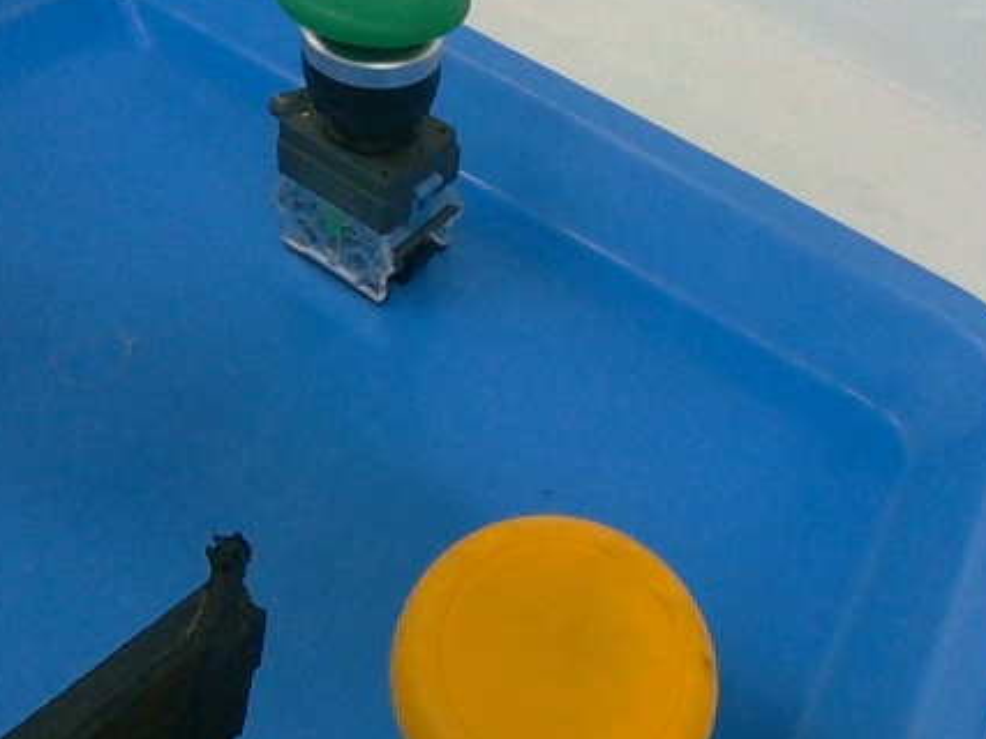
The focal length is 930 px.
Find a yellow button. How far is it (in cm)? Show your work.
Location: (555, 680)
Endpoints: (391, 681), (716, 681)
Apparent span = 716 - 391 = 325 px
True span ≈ 3.7 cm
Distance from the camera = focal length × true span / apparent span = 930 × 3.7 / 325 = 10.6 cm
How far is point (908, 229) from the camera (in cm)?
29.2
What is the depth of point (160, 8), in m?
0.279
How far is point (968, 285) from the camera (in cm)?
28.0
